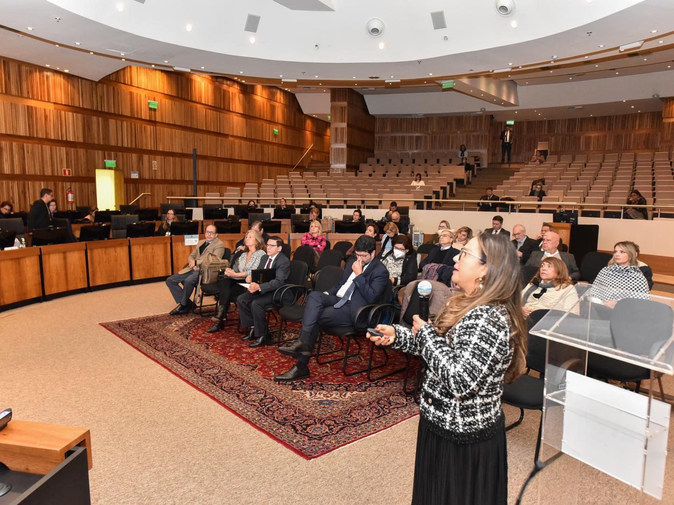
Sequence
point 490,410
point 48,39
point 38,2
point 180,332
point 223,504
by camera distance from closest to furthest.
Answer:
point 490,410, point 223,504, point 180,332, point 38,2, point 48,39

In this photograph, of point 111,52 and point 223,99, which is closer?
point 111,52

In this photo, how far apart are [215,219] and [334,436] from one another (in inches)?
332

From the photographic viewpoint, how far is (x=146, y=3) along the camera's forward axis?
30.7 ft

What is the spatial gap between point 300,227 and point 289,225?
110 cm

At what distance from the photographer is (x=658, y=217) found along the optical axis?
31.4 feet

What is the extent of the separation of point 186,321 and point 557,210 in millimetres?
8325

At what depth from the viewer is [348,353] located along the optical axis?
474 cm

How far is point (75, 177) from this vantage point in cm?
1236

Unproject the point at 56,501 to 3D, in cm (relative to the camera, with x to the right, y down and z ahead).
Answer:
(-77, 68, 132)

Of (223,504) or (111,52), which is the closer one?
(223,504)

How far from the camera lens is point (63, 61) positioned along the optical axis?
436 inches

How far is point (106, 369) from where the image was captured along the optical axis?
441 cm

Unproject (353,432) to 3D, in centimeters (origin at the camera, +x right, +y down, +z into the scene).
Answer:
(11, 123, 328)

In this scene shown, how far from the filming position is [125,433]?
10.6 ft

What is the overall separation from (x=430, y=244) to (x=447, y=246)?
1.48 meters

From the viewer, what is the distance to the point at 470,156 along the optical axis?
20.8 meters

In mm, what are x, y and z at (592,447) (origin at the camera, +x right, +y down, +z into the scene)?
(966, 737, 1825)

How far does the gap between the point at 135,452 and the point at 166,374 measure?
4.37 feet

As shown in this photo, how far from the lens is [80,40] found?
946 cm

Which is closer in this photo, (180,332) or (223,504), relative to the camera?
(223,504)

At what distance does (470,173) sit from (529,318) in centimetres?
1591

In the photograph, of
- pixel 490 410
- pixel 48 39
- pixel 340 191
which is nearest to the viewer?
pixel 490 410
